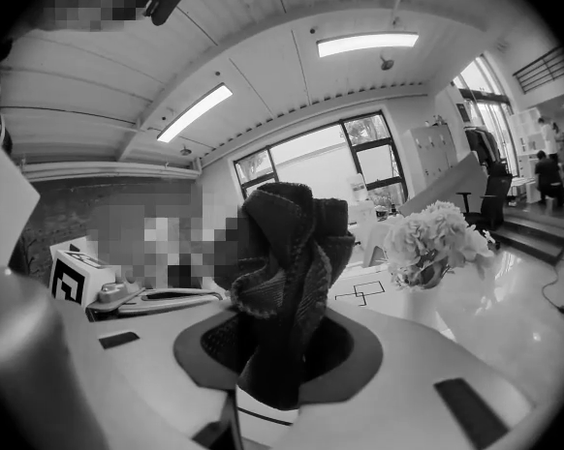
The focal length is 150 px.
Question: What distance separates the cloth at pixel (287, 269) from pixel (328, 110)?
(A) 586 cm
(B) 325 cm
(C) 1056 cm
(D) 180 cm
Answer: B

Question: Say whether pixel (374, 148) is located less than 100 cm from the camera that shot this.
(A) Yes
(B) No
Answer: B

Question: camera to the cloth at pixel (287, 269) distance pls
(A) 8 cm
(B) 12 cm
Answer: A

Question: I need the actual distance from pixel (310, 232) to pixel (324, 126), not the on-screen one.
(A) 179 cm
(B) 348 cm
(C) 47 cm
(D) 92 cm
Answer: B

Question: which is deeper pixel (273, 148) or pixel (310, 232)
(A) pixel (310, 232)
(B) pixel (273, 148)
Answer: B

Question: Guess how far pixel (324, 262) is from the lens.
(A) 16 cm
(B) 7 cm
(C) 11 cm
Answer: B

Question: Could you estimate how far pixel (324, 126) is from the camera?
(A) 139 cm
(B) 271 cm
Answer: B

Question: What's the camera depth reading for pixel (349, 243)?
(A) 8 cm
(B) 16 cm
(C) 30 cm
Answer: A

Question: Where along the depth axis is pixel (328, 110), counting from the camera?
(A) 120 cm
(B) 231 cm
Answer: B

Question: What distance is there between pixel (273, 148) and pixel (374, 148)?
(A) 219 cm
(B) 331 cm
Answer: A

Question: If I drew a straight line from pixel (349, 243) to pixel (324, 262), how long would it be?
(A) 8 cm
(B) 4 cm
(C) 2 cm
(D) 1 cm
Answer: C

